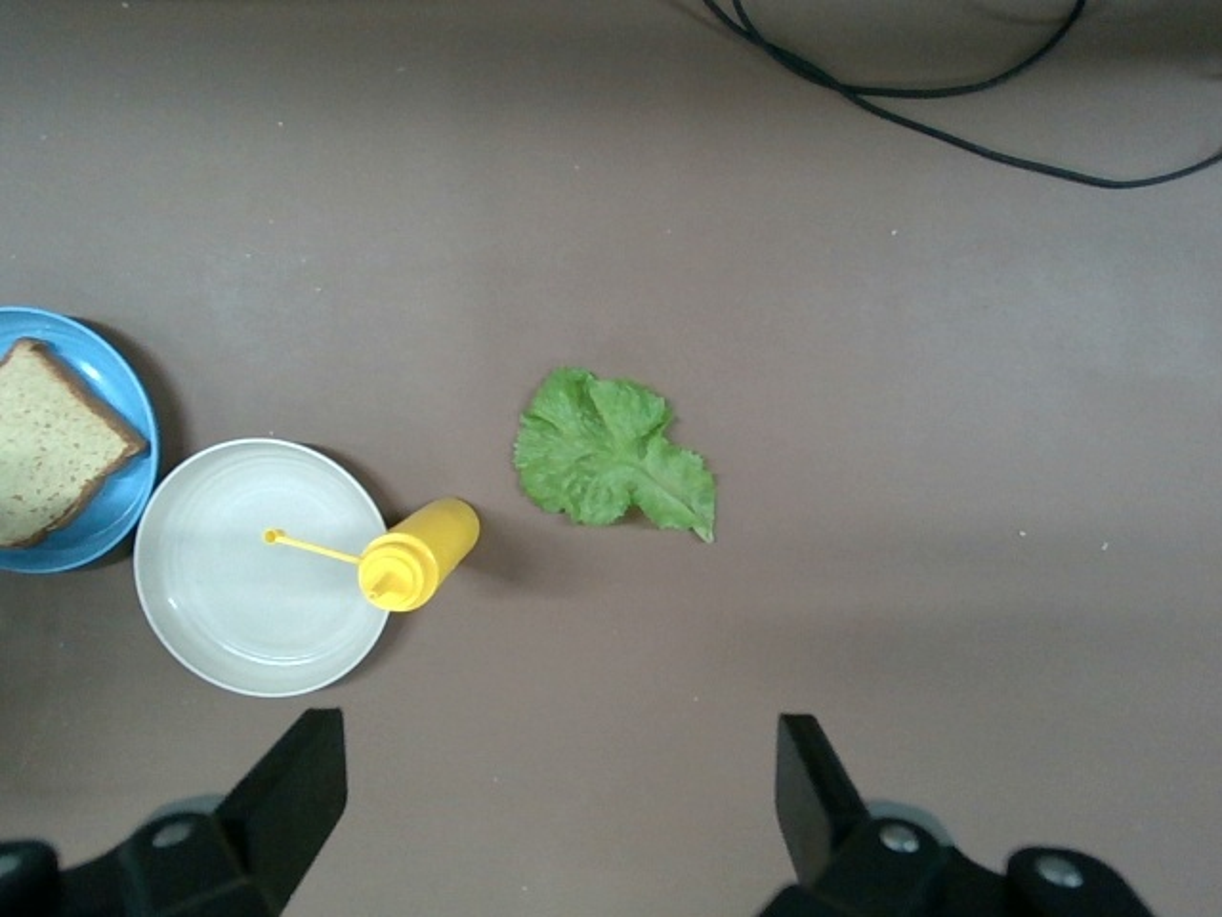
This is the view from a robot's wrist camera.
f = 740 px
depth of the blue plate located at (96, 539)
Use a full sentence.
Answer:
From the lens, the blue plate located at (96, 539) is about 0.557 m away.
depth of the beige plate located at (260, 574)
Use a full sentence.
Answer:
From the lens, the beige plate located at (260, 574) is about 0.572 m away.
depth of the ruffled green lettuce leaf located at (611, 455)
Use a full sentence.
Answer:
From the lens, the ruffled green lettuce leaf located at (611, 455) is about 0.550 m away.
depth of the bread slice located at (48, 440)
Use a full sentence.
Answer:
From the lens, the bread slice located at (48, 440) is about 0.541 m away.
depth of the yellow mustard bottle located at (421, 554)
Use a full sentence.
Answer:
From the lens, the yellow mustard bottle located at (421, 554) is about 0.433 m away.
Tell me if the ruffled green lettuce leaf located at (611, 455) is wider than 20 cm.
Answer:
no
